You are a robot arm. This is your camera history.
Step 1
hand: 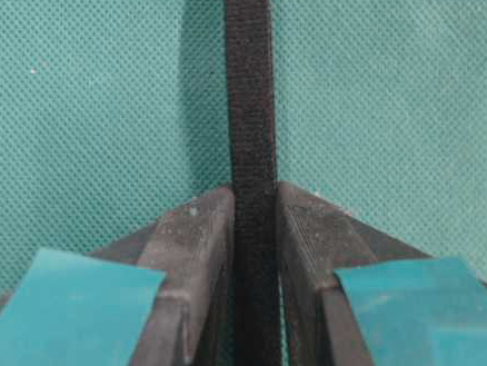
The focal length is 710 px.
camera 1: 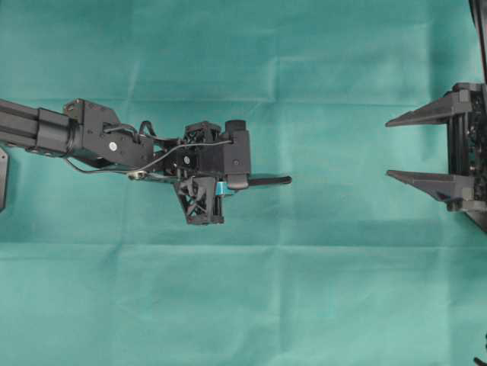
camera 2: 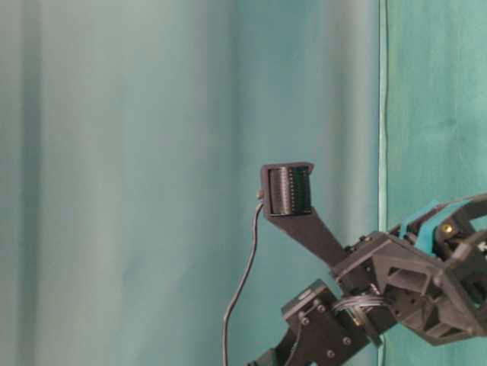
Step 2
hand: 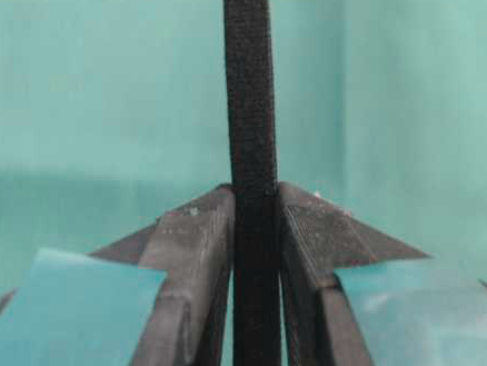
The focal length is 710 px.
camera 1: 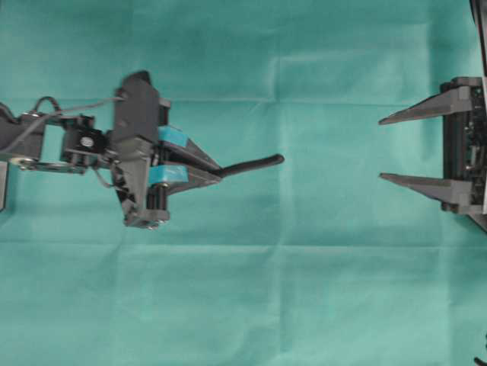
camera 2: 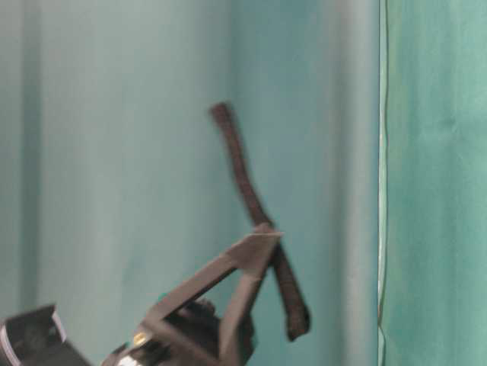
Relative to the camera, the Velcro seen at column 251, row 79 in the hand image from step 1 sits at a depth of 147 mm.
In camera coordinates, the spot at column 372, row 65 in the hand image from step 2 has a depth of 435 mm.
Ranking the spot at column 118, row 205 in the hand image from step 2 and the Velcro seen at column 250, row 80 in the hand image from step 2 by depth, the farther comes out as the spot at column 118, row 205 in the hand image from step 2.
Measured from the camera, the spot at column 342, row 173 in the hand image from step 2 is 396 mm away.
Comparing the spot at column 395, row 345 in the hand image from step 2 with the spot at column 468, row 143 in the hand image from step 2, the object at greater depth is the spot at column 468, row 143 in the hand image from step 2.
